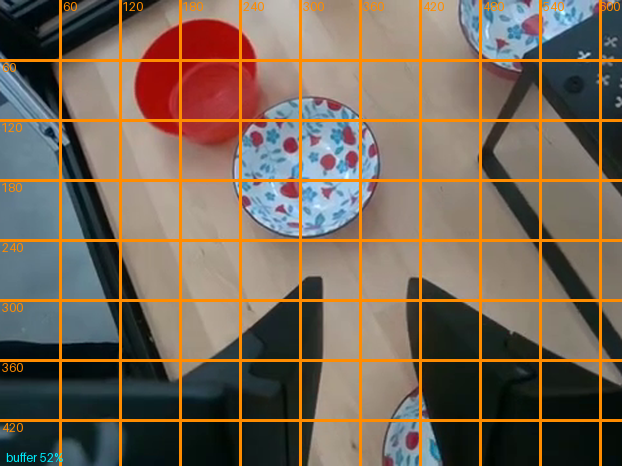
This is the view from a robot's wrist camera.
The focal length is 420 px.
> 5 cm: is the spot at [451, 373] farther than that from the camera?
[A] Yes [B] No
[A]
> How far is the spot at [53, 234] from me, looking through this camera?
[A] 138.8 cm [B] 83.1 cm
[A]
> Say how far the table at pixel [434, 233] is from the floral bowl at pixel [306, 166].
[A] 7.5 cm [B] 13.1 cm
[B]
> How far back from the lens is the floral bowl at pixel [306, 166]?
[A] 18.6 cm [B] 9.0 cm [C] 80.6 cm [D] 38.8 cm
[D]
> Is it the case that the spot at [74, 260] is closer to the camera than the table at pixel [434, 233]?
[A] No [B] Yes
[A]
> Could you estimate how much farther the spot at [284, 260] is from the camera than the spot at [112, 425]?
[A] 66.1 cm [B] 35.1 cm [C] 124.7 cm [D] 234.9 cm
[B]
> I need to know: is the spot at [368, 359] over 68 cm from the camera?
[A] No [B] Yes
[A]
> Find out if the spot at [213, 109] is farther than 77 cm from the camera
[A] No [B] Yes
[A]
